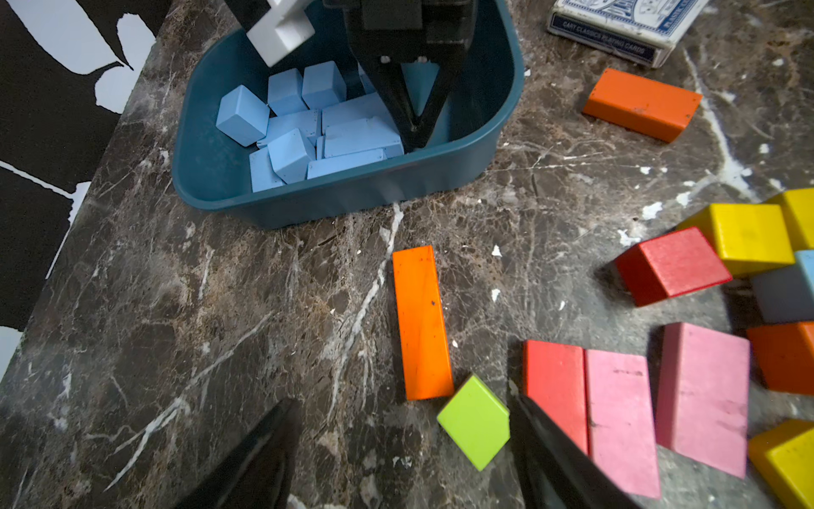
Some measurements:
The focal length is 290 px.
which direction does the green cube at [473, 421] need to go to line up with the gripper, right or left as seen in the picture? Answer: left
Using the green cube at [473, 421] as the anchor, which vertical direction in the image is the orange bar? Answer up or down. Answer: up
What direction should the gripper shift laterally to get closer to the orange bar? Answer: right
